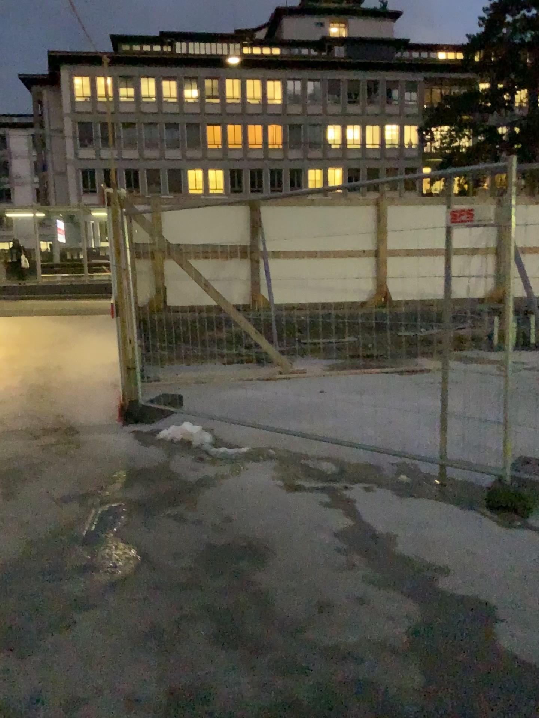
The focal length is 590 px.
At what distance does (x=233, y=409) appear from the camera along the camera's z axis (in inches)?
195

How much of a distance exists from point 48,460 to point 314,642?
2.91 metres

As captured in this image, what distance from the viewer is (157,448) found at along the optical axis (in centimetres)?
467

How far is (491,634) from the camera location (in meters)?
2.33

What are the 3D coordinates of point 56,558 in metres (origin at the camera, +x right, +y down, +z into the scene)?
(-1.08, 1.05, 3.03)

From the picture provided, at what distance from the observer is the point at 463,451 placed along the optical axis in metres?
3.87

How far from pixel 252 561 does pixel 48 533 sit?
3.99ft

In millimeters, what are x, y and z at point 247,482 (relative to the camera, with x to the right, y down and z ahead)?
(-141, 871, 3938)

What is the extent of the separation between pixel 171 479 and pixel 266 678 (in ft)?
6.70

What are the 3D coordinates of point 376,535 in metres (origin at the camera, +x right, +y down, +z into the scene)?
(0.57, 0.98, 3.15)

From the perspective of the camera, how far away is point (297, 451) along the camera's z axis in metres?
4.47

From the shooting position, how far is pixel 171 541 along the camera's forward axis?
3158mm

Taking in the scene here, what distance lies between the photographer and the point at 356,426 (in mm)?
4695

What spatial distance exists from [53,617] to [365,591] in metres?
1.35

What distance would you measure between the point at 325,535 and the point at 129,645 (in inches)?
47.6

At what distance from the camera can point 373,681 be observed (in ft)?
6.86

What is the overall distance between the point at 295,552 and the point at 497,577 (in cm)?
95

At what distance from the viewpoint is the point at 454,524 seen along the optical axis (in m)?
3.26
